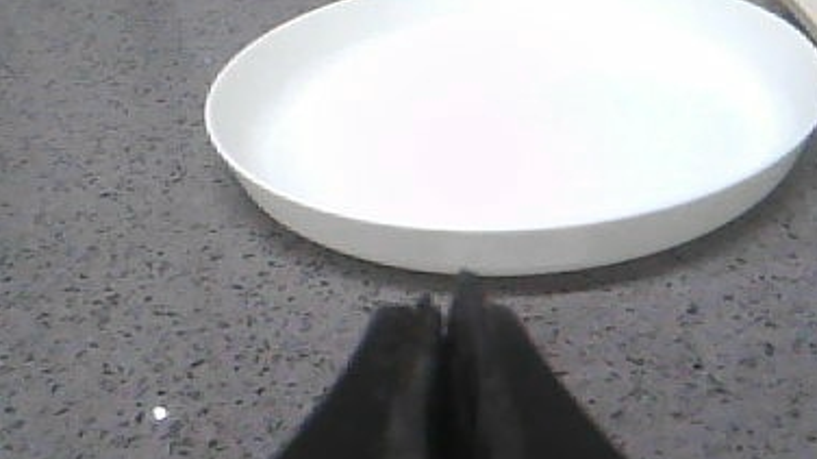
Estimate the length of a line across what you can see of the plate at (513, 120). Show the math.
Real span ~ 17.1 cm
Edge pixels: (207, 121), (815, 121)
Apparent span = 815 - 207 = 608 px
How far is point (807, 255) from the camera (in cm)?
26.4
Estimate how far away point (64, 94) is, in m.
0.39
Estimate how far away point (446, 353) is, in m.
0.11
